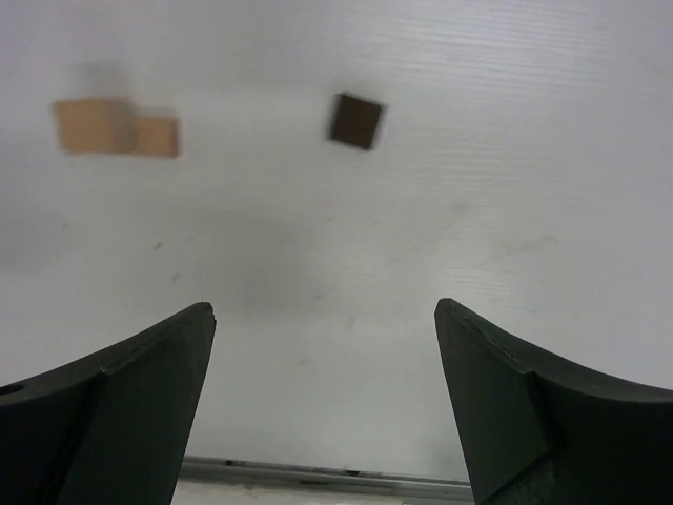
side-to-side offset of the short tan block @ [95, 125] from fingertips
Left: 150 mm

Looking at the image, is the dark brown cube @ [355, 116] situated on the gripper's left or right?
Right

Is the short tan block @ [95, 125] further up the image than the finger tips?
Yes

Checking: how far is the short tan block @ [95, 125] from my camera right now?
264 mm

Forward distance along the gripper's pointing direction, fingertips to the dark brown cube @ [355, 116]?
148 mm

